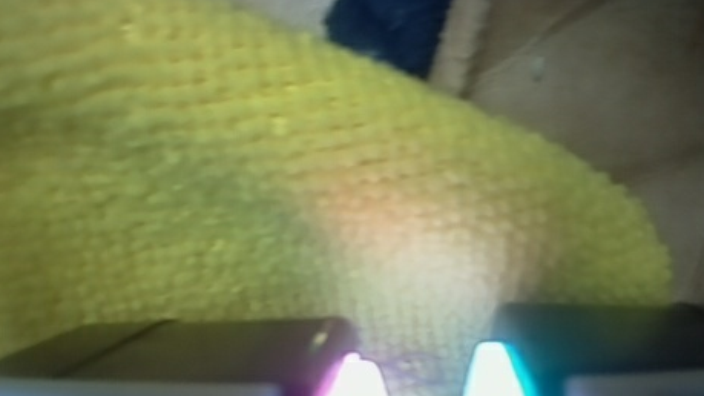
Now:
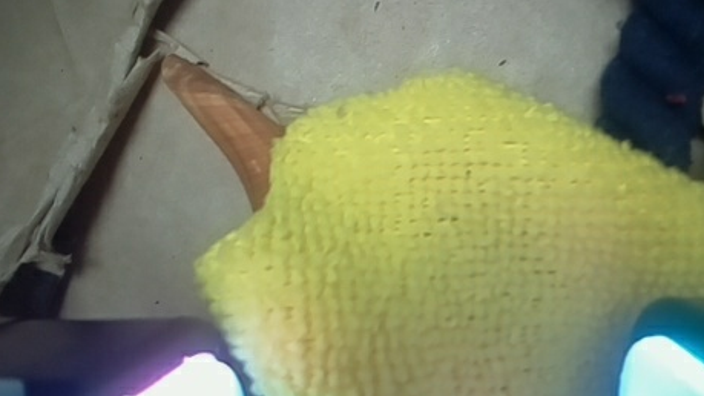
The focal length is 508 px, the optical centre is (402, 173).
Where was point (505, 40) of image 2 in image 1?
out of view
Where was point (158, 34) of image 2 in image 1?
out of view
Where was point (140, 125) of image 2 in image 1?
out of view
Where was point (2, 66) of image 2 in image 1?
out of view
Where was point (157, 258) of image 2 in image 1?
out of view
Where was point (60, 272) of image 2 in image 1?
out of view
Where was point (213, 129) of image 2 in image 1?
out of view
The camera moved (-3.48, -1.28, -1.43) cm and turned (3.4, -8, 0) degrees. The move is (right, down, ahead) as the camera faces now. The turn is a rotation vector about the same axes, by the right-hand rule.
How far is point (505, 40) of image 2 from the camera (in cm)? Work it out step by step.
Same point in image 1: out of view, so can't triangulate
Depth by eye ≈ 10.4 cm
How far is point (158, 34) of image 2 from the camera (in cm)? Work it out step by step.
Same point in image 1: out of view, so can't triangulate
Depth by eye ≈ 11.2 cm
